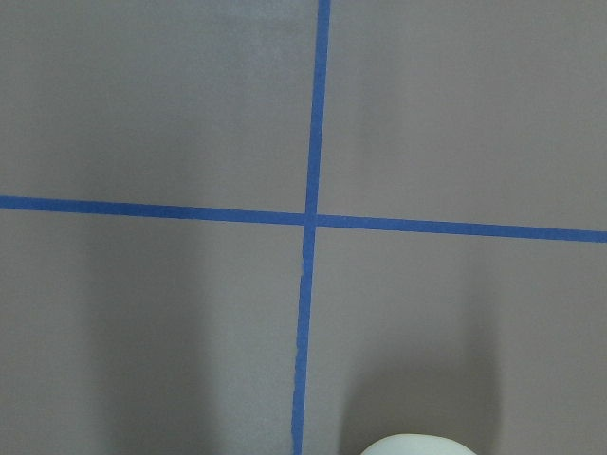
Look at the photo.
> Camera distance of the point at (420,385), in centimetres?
The camera is 37.9 cm from the point at (420,385).
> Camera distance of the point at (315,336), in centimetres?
The camera is 36.9 cm from the point at (315,336).
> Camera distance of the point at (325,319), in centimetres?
The camera is 36.9 cm from the point at (325,319).
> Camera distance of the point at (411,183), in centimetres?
The camera is 37.1 cm from the point at (411,183).
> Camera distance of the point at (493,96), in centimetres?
The camera is 37.4 cm from the point at (493,96).
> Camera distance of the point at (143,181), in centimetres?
The camera is 35.1 cm from the point at (143,181).
